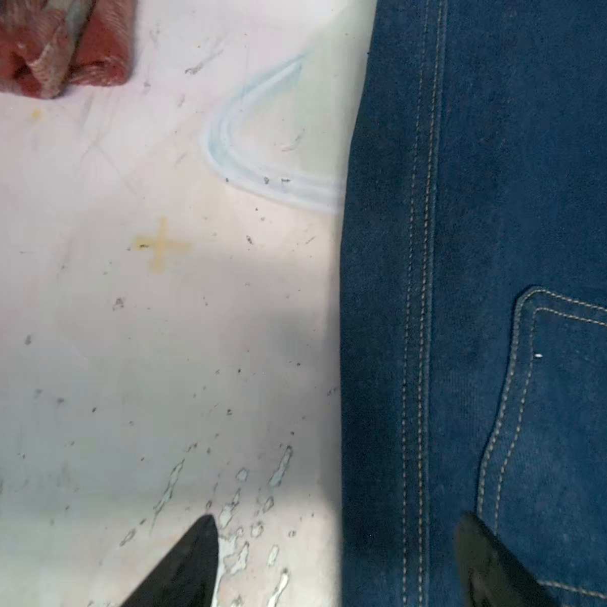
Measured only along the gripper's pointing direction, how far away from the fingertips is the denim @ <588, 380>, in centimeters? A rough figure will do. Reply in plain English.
The axial distance from the jaws to the denim @ <588, 380> is 6 centimeters.
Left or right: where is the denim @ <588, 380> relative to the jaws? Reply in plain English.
Compared with the jaws, the denim @ <588, 380> is off to the right.
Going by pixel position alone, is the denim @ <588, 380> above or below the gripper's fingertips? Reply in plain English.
In the picture, the denim @ <588, 380> is above the gripper's fingertips.
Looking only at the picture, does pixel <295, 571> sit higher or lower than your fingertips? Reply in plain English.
In the picture, pixel <295, 571> appears lower than the fingertips.
